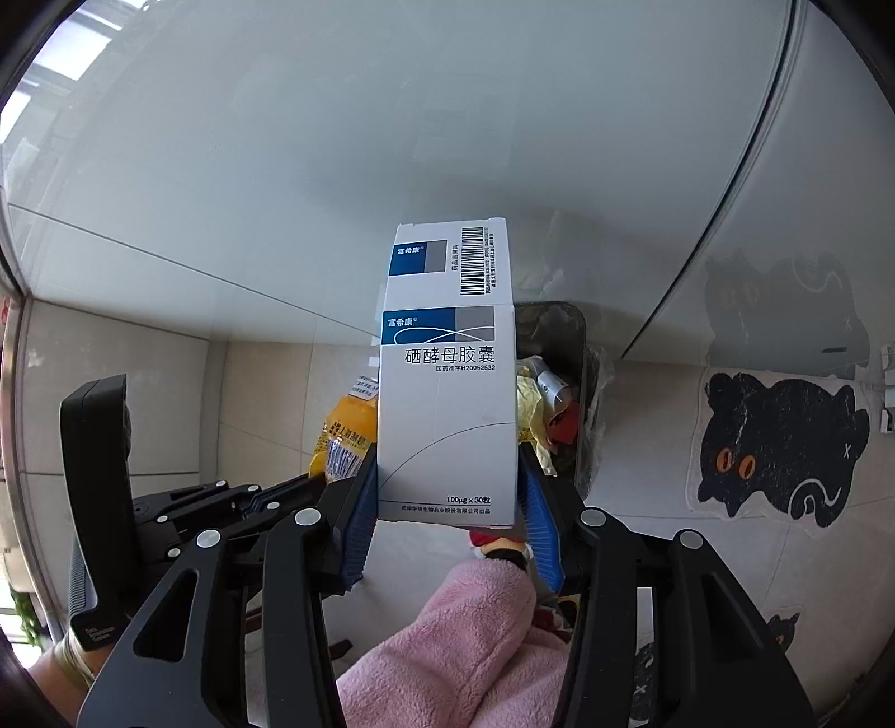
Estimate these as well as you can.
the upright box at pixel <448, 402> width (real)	4.4 cm.
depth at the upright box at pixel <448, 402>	10.5 cm.
